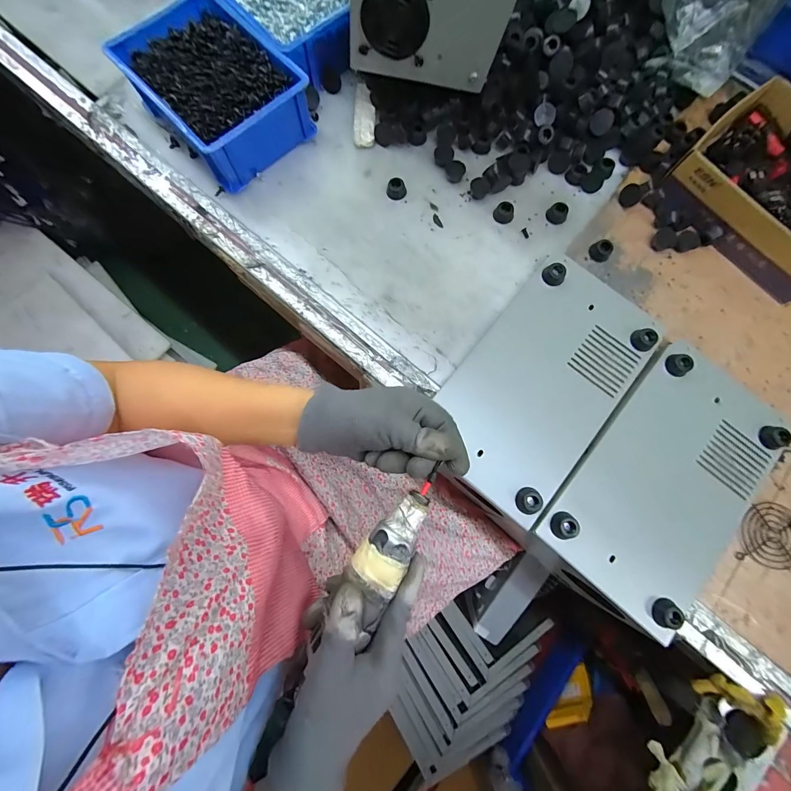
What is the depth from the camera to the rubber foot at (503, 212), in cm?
41.5
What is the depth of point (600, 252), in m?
0.394
